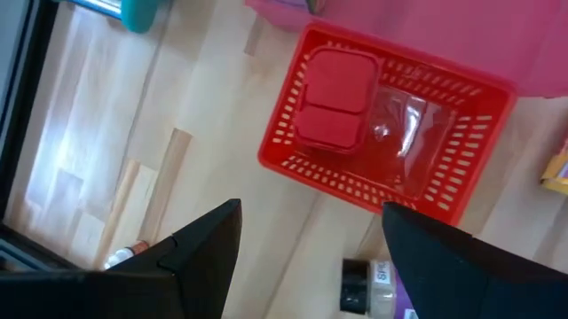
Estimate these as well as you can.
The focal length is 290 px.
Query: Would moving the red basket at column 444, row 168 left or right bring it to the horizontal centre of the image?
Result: Left.
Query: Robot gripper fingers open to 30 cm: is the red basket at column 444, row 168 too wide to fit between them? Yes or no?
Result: No.
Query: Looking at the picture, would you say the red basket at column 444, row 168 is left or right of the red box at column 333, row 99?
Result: Right.
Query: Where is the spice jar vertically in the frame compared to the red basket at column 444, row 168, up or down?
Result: Down.
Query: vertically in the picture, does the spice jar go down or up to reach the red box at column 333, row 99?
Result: Up.
